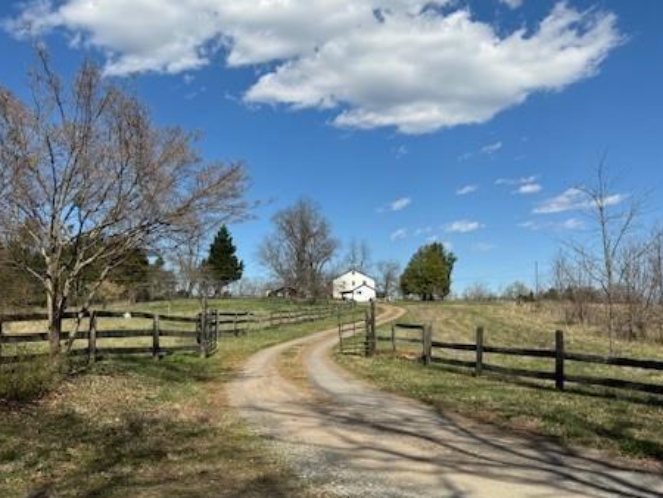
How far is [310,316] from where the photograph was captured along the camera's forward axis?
51765 mm

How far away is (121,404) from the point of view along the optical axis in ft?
37.7

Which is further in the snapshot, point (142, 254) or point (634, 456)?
point (142, 254)

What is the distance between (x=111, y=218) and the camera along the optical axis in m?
14.0

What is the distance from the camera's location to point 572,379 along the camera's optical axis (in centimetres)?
1309

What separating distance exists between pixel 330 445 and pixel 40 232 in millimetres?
8347

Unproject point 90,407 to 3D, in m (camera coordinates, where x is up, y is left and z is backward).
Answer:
(-2.70, 4.11, -10.84)

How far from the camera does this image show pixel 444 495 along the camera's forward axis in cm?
618

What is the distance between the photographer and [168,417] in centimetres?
1069

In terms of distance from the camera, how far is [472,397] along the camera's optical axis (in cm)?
1235

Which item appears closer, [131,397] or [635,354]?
[131,397]

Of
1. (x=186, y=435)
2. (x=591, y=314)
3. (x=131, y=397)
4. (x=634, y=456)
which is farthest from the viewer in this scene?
(x=591, y=314)

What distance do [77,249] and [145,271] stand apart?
6.91 m

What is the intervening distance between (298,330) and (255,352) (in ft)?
46.2

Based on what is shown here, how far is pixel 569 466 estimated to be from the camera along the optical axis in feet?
24.1

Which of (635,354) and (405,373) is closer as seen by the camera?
(405,373)

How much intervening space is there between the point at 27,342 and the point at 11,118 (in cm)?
470

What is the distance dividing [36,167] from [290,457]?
343 inches

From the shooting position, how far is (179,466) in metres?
7.56

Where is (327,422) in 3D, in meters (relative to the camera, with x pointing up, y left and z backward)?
(-2.83, 0.06, -10.39)

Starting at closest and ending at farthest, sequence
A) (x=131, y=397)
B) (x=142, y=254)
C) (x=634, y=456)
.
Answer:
1. (x=634, y=456)
2. (x=131, y=397)
3. (x=142, y=254)

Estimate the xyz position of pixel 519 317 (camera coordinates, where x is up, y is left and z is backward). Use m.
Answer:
(-5.85, -15.95, -54.60)

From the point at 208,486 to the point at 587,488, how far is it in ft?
12.6
